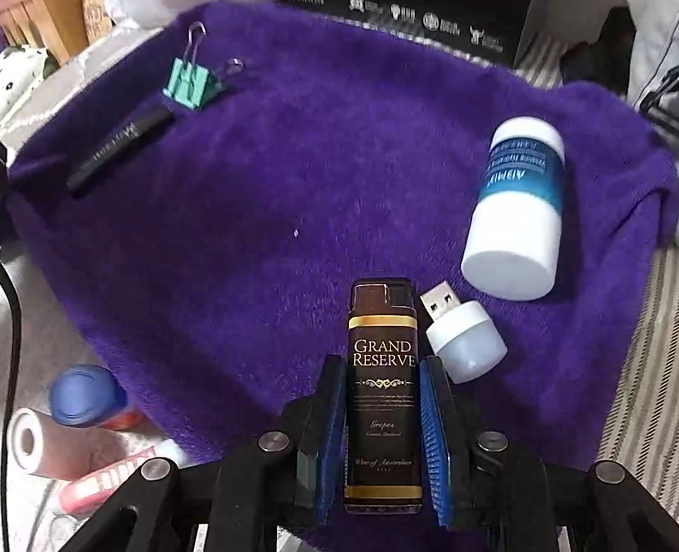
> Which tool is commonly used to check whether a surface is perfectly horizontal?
A spirit level
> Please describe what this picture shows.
A black gripper with blue inner pads is positioned around a dark brown labelled object above a purple cloth, on which a white bottle, a small USB device, a binder clip and a black cylindrical item are also lying.
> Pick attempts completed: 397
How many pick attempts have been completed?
397 pick attempts
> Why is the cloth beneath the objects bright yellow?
The cloth is not yellow; it is purple.
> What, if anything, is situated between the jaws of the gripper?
A dark brown, lighter-shaped object with gold bands and a wine-style label is between the jaws.
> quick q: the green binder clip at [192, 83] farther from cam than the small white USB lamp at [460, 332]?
yes
